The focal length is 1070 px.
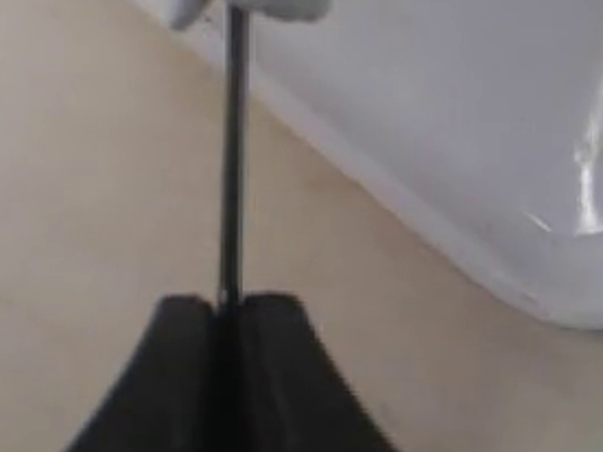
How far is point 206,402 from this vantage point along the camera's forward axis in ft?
0.315

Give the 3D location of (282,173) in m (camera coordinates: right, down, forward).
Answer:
(-0.004, -0.013, 0.260)

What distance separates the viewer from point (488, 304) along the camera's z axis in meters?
0.253

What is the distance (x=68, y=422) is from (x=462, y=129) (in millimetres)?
117

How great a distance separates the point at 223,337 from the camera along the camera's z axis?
0.107 metres

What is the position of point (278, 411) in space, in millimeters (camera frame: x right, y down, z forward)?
(-2, 15, 93)

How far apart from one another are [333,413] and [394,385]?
165 millimetres

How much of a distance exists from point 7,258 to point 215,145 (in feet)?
0.195

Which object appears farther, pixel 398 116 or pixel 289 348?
pixel 398 116

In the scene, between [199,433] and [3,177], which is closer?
[199,433]

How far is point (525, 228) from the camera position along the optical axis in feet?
0.827

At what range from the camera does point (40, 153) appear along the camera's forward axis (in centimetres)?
26.7

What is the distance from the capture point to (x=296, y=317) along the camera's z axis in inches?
4.45

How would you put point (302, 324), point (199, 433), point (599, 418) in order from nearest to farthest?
point (199, 433), point (302, 324), point (599, 418)

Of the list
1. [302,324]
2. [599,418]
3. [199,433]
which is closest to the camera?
[199,433]

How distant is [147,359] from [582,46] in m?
0.179

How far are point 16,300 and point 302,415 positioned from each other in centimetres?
18.9

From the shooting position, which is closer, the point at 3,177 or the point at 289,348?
the point at 289,348

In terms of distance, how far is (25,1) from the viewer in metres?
0.269

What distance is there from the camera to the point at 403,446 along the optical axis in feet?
0.838

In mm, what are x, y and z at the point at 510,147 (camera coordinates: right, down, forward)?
(48, -18, 253)

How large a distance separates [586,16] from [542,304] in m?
0.067

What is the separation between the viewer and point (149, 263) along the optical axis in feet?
0.865
